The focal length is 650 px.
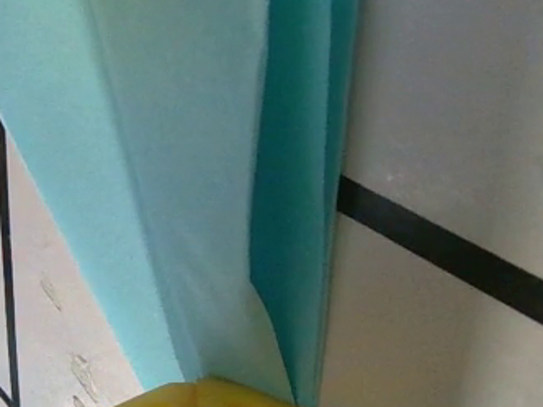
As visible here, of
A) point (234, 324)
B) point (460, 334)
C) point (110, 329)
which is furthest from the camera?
point (110, 329)

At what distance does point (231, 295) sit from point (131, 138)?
0.025m

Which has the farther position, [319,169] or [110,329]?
[110,329]

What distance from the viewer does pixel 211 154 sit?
0.258ft

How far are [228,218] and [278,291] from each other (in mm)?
11

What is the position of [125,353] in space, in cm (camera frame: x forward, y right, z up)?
(10.6, -2.4, -2.5)

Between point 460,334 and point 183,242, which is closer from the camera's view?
point 460,334

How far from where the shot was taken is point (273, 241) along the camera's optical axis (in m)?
0.076

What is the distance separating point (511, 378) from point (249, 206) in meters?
0.033

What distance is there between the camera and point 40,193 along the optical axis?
0.108 meters

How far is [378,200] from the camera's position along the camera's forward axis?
0.212 feet

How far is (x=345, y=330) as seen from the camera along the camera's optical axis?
7.3cm

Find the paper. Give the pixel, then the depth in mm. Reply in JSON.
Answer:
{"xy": [169, 56], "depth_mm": 77}

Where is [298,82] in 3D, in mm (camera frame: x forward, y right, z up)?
(66, 3, 12)

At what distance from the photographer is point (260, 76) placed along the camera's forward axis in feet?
0.227

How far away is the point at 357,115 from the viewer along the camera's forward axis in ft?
0.206

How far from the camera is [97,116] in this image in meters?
0.090

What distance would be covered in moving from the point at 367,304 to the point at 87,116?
4.9cm
